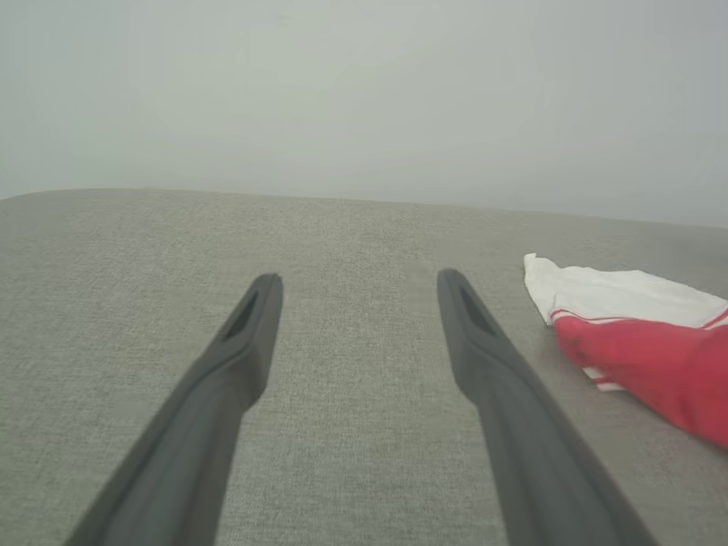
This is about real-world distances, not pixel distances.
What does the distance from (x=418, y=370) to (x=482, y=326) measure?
0.507ft

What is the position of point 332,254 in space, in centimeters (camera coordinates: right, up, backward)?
(-2.6, 1.6, -32.2)

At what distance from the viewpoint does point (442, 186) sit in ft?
1.964

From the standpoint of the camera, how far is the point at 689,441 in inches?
8.02

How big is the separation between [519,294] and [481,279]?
3.0cm

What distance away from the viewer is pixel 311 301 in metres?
0.274

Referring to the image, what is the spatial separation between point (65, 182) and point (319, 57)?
44.3 centimetres

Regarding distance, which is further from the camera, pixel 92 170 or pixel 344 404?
pixel 92 170

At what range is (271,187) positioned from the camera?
602 mm

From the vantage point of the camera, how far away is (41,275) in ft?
0.941

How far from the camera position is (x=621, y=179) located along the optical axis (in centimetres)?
59.0

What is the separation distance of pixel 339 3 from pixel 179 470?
53.4cm

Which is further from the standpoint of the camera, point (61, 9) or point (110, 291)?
point (61, 9)

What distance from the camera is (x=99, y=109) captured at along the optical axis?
21.07 inches

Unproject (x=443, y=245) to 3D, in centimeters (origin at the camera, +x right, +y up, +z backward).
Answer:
(7.0, 2.5, -34.3)

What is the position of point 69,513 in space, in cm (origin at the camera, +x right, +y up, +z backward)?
(-12.5, -10.2, -16.7)

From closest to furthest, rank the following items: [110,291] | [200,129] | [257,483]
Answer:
[257,483] < [110,291] < [200,129]

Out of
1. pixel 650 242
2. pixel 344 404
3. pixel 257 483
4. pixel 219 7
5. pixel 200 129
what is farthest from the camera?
pixel 200 129

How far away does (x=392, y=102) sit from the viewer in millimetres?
525

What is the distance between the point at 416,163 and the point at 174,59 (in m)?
0.354

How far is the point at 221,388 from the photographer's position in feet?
0.233

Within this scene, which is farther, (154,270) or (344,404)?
(154,270)

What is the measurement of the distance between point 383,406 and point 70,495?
0.481 feet
